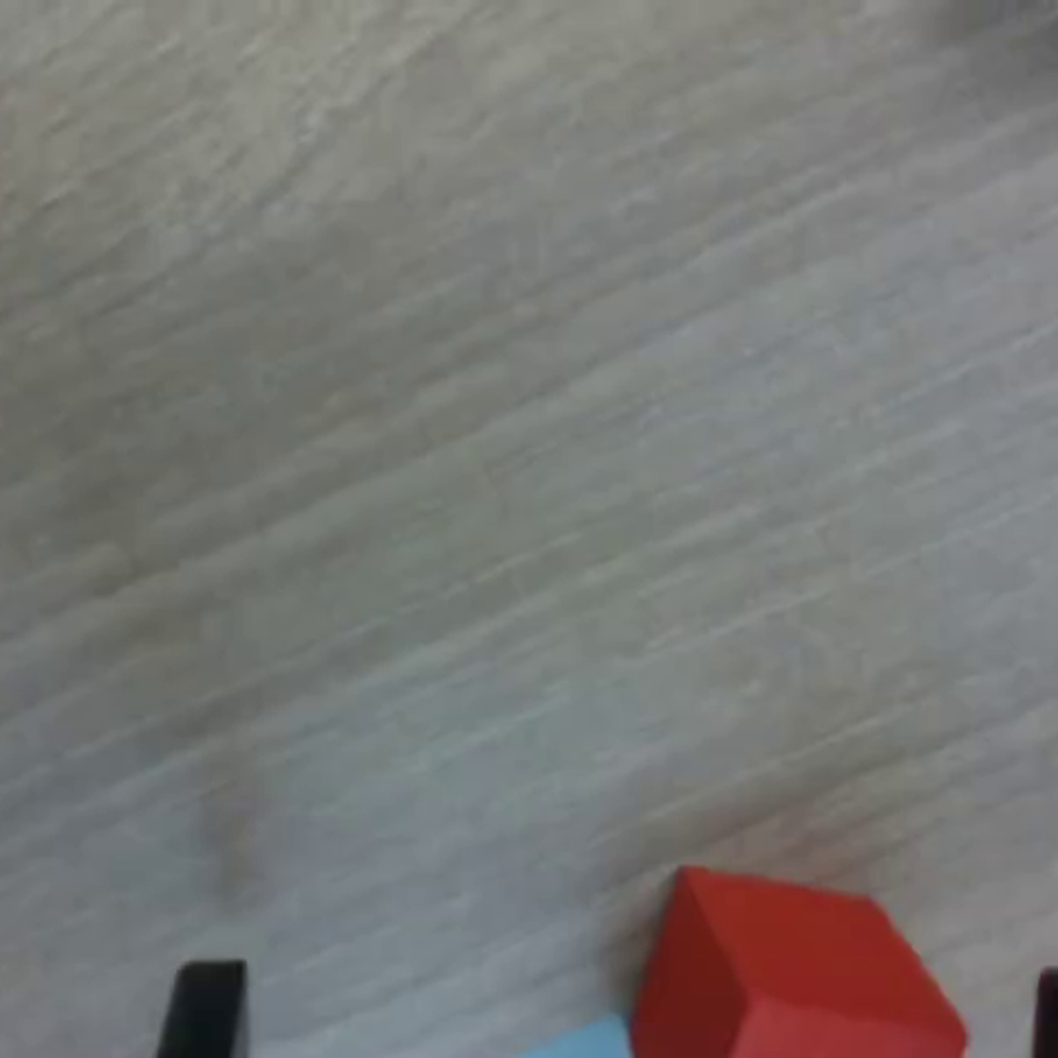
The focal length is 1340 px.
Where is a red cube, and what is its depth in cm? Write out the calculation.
Location: (794, 973)
Opposite edges: (646, 962), (920, 962)
Apparent size = 920 - 646 = 274 px
Real size ≈ 3.1 cm
Distance = focal length · real size / apparent size = 1340 · 3.1 / 274 = 15.2 cm
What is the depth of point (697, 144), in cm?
13.7
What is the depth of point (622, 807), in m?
0.161
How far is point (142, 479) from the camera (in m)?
0.146
